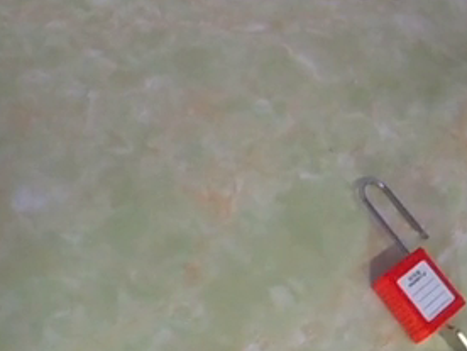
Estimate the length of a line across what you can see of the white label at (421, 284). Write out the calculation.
Real size ≈ 3.1 cm
Edge pixels: (409, 270), (443, 310)
Size in the image = √((443 − 409)² + (310 − 270)²) = 52 px
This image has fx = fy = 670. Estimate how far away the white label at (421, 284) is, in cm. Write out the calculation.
Distance from the camera = focal length × real size / size in the image = 670 × 3.1 / 52 = 39.9 cm
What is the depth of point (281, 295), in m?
0.408
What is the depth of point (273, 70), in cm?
50.4
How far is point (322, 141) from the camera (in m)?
0.481
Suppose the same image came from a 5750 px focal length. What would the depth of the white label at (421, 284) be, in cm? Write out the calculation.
Distance from the camera = focal length × real size / size in the image = 5750 × 3.1 / 52 = 342.8 cm
